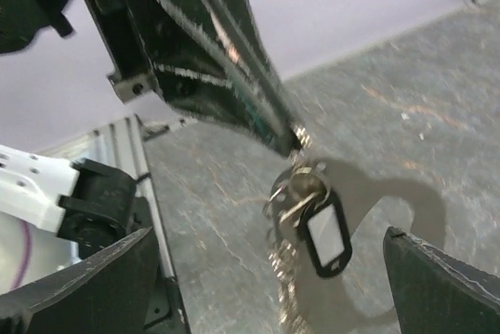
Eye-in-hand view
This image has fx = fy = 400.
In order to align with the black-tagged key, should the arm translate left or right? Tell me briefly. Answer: Right for the black-tagged key.
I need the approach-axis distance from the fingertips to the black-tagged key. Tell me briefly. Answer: 1.1 centimetres ahead.
